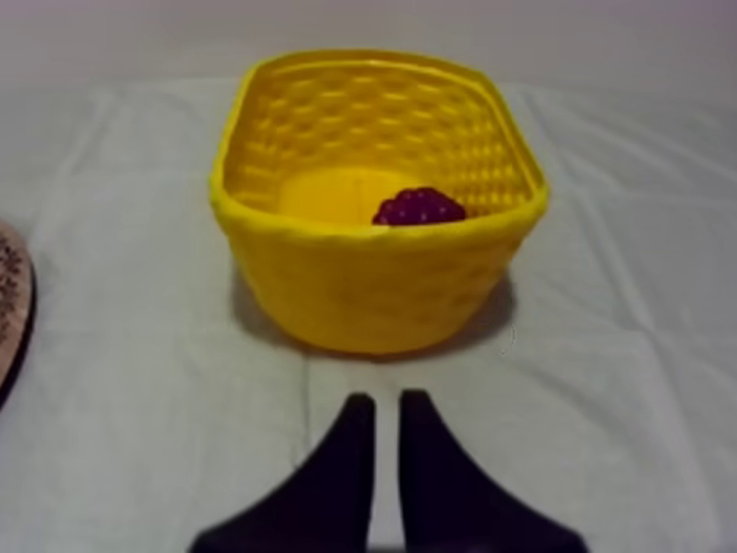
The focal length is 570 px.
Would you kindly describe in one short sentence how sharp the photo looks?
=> The photo looks soft and slightly blurry.
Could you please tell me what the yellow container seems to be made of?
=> Woven-textured plastic
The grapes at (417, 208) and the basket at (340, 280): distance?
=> 108 millimeters.
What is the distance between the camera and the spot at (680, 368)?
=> 340 millimeters.
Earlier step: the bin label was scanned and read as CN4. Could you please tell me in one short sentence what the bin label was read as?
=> The bin label was read as CN4.
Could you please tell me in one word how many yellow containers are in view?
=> One
